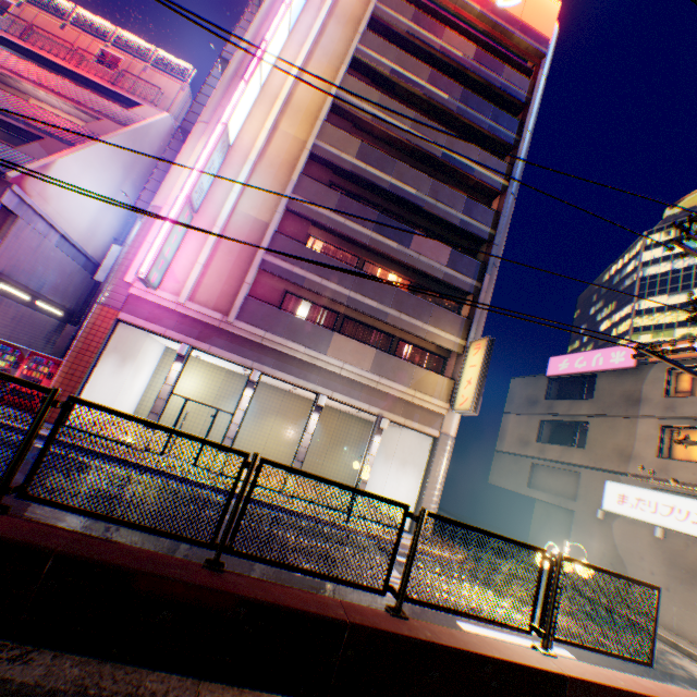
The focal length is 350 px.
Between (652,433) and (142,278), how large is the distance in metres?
23.6

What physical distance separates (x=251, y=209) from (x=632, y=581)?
16.3 m

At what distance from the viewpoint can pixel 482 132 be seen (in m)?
19.8

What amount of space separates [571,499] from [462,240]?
52.6 ft

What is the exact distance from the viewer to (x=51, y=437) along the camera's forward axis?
3.92 meters

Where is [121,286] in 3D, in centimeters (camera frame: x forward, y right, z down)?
(1334, -869, -235)

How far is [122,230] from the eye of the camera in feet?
65.8

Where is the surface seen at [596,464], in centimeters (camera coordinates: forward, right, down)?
(1911, 1359, 636)

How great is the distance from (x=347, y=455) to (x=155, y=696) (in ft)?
63.7

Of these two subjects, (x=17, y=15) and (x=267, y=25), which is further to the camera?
(x=17, y=15)

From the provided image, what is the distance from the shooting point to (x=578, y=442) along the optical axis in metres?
21.5

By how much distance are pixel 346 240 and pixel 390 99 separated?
7.63 m

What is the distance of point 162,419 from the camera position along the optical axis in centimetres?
1967

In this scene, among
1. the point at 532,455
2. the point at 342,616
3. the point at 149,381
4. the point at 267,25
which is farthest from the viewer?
the point at 532,455

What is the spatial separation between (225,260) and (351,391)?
7615 millimetres

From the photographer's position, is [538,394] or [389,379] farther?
[538,394]

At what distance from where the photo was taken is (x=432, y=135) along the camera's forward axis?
713 inches

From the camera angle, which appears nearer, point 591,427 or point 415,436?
point 415,436

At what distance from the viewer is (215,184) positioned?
14922 mm

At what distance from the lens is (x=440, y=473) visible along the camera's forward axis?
15492 millimetres

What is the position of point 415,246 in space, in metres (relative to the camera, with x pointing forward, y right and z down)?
(16.78, 3.23, -4.90)

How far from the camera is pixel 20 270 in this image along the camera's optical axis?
14.1 meters

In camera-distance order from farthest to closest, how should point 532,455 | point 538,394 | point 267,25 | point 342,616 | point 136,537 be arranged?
point 538,394
point 532,455
point 267,25
point 136,537
point 342,616
